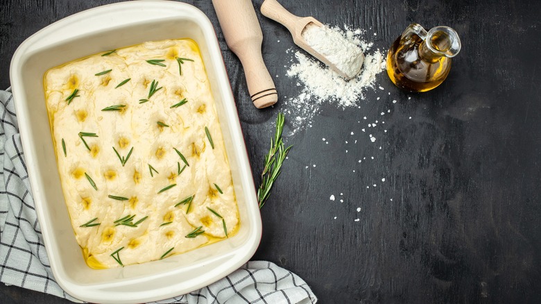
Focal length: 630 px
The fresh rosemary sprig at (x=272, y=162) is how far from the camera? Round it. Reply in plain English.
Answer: About 33 in from the camera.
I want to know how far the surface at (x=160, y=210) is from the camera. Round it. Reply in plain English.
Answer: The camera is 30 in from the surface at (x=160, y=210).
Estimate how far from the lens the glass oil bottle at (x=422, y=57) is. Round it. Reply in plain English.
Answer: Roughly 30 in.
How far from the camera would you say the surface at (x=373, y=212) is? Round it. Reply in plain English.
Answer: Close to 33 in.
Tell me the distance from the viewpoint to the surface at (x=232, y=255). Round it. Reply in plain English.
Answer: Roughly 29 in from the viewpoint.
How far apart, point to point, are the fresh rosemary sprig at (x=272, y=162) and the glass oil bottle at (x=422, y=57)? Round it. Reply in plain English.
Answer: That's roughly 9 in.
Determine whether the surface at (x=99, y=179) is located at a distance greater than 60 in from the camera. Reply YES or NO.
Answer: NO
